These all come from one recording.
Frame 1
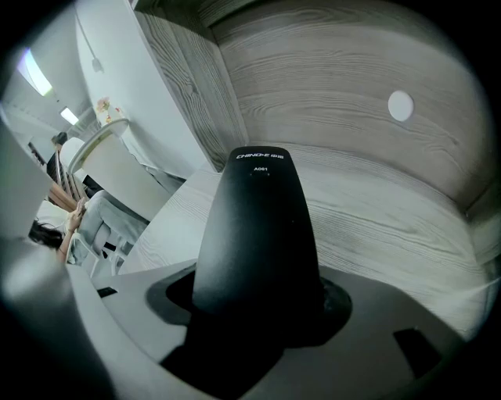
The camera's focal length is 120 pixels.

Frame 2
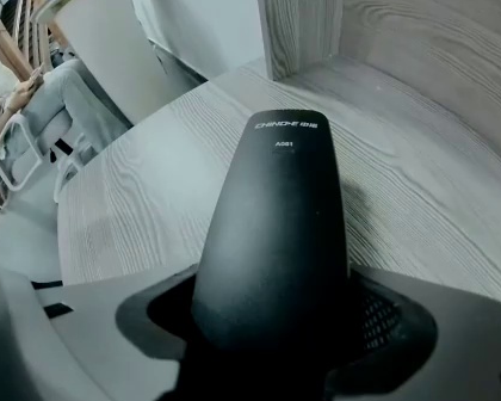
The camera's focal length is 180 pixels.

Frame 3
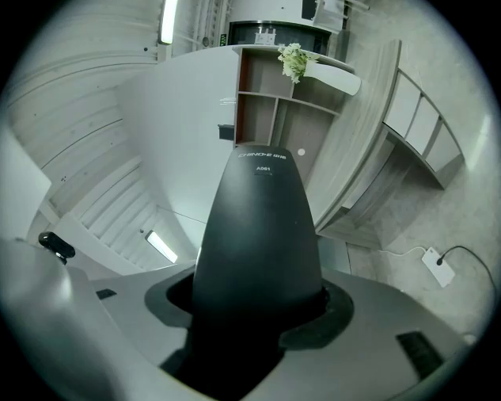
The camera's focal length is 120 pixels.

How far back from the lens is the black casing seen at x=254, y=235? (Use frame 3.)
0.074 m.

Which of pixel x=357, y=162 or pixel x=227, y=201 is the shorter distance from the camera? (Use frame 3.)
Pixel x=227, y=201.

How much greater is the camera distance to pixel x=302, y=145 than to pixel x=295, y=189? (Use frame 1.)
0.113 m.

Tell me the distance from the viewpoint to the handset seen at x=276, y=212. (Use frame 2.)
0.084 m.

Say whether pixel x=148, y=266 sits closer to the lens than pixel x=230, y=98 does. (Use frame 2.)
Yes.

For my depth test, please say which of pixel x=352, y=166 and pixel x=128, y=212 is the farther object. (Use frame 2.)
Pixel x=128, y=212.

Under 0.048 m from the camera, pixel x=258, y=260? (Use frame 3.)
No.

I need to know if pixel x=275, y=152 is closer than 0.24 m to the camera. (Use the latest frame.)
Yes.

